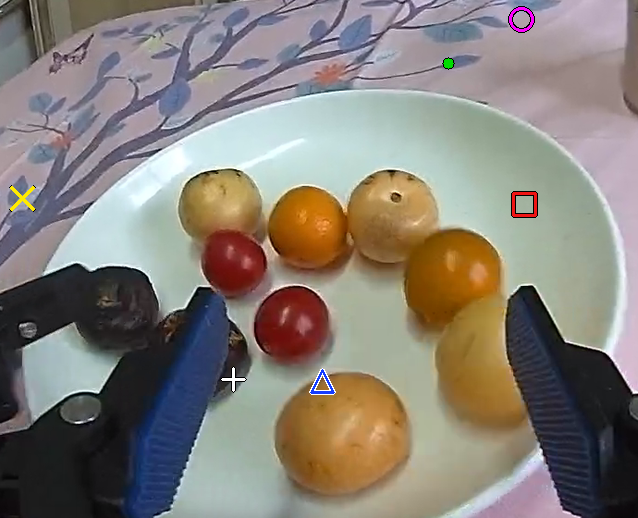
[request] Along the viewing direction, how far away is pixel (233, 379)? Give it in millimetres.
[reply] 230 mm
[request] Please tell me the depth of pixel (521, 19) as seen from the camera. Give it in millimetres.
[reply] 390 mm
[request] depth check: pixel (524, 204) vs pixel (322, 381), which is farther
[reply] pixel (524, 204)
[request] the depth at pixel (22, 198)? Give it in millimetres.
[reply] 386 mm
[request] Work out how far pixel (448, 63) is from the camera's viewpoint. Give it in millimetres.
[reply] 369 mm
